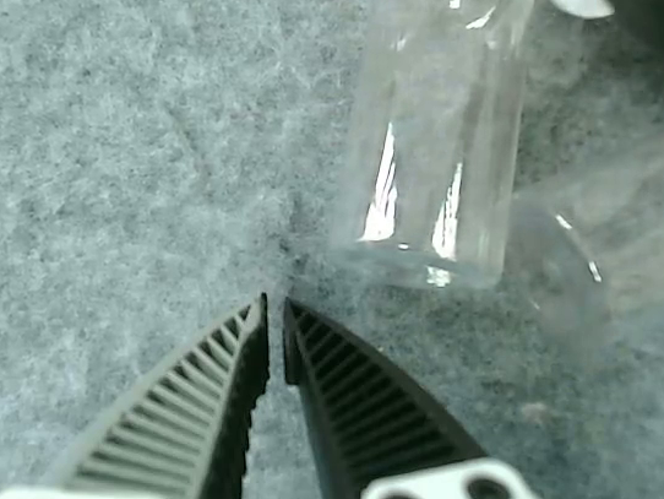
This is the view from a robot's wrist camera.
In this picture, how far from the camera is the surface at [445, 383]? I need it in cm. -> 13.8 centimeters.
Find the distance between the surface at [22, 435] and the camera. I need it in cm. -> Roughly 14.1 centimeters.
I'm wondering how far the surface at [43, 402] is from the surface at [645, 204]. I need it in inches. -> About 6.5 inches apart.
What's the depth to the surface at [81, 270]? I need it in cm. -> I'd estimate 14.8 centimeters.
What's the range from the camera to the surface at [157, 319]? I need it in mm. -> Somewhere near 145 millimeters.
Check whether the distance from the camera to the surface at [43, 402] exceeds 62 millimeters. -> Yes
